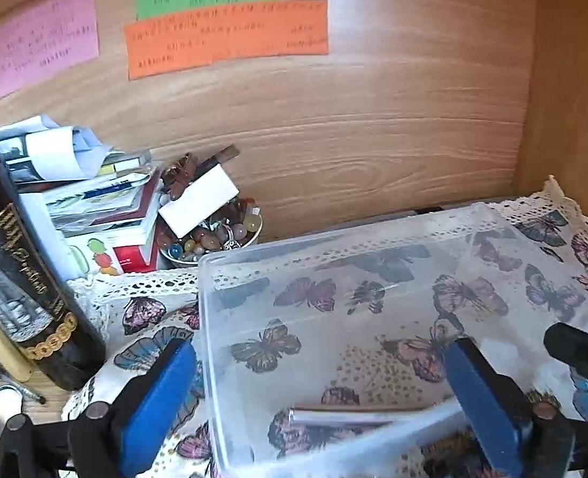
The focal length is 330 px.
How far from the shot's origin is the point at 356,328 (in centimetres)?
25.8

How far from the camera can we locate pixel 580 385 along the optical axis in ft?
0.557

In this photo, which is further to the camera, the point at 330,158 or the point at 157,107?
the point at 330,158

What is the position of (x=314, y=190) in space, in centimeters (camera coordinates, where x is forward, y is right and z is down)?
(39.1, 2.5, -5.8)

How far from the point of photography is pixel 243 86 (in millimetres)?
309

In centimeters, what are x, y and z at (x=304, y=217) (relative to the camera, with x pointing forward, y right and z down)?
(40.5, 1.2, -2.7)

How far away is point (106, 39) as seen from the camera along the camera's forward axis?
242 millimetres

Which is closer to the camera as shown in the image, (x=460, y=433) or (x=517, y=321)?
(x=460, y=433)

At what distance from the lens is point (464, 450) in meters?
0.155

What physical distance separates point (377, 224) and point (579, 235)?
28.8 centimetres

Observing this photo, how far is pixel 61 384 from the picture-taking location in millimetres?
213

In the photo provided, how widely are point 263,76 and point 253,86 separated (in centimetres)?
1.5

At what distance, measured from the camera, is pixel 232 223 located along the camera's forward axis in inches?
12.59

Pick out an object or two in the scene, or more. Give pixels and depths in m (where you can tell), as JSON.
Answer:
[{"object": "silver metal cylinder", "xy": [353, 414], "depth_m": 0.192}, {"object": "clear plastic bin", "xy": [215, 312]}]

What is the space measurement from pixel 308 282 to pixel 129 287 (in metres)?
0.167

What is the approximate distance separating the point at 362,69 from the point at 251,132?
140mm

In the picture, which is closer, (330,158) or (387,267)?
(387,267)

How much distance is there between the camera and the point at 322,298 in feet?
0.947
